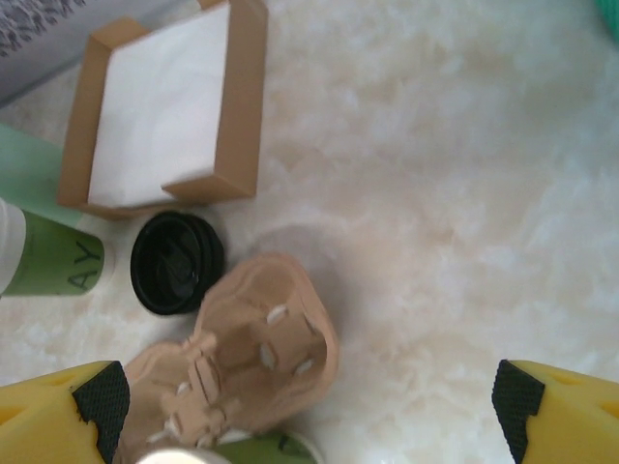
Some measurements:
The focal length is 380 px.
After rotating the image a quarter turn to the left, would the black lid sit above or below the green cup? Answer: above
If someone wants to set a spoon beside the brown pulp cup carrier on the side opposite the gripper, which side, left or right, in the camera's view should they use? Answer: left
If a hand at the photo's centre retreats from the green cup, does it go right or left? Answer: right
Is a right pan the correct fix for the black lid being off-centre? Answer: no
